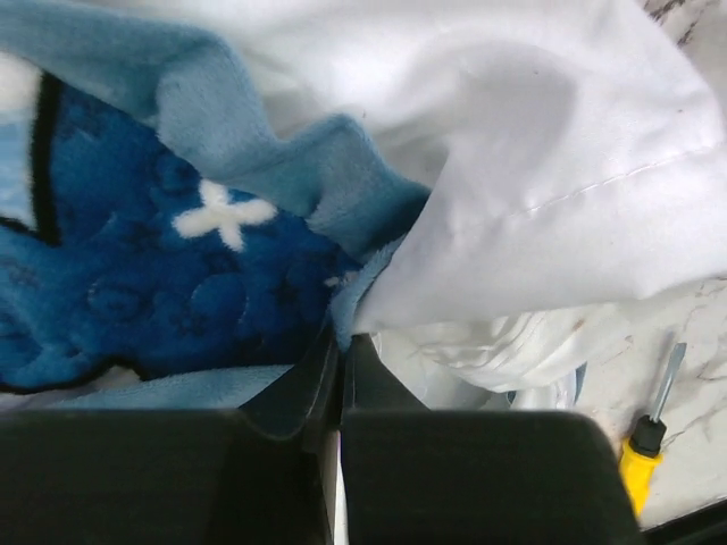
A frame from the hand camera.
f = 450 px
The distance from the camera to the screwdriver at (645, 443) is 23.6 cm.
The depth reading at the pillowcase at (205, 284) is 14.8 cm.
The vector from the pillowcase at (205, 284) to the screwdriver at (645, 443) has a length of 23.8 cm.
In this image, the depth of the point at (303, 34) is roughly 11.1 cm.
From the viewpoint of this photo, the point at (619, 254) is 10.6 cm away.
